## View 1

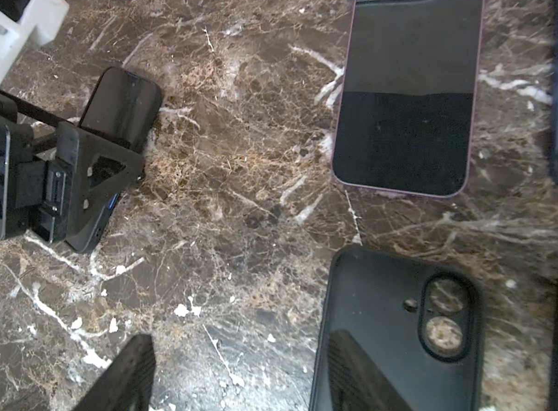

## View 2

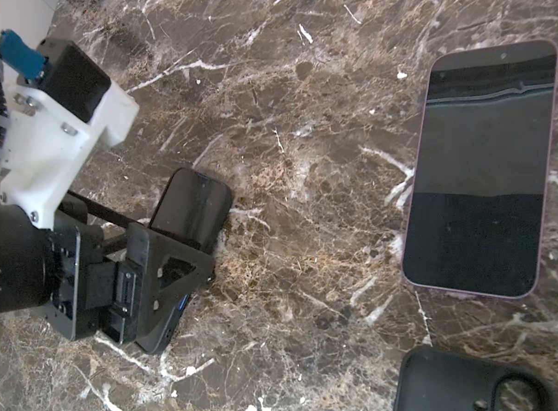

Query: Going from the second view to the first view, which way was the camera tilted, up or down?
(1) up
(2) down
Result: (2)
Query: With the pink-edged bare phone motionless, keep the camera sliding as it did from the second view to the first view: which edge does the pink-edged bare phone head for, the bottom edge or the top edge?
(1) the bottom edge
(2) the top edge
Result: (2)
